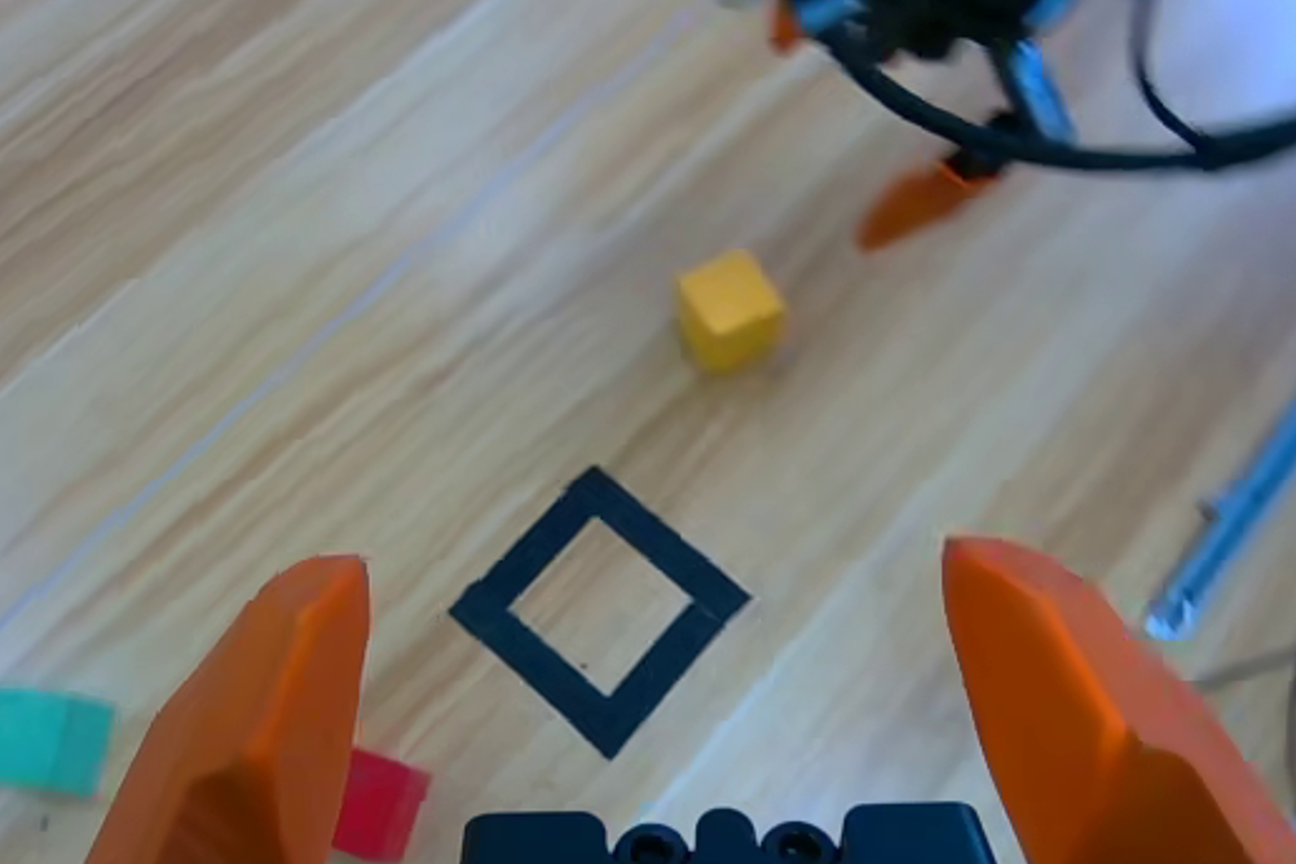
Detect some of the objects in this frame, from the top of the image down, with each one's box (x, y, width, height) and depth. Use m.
- yellow cube: [678, 249, 108, 125], 0.475 m
- black square tape outline: [450, 467, 301, 292], 0.467 m
- red cube: [334, 748, 95, 116], 0.400 m

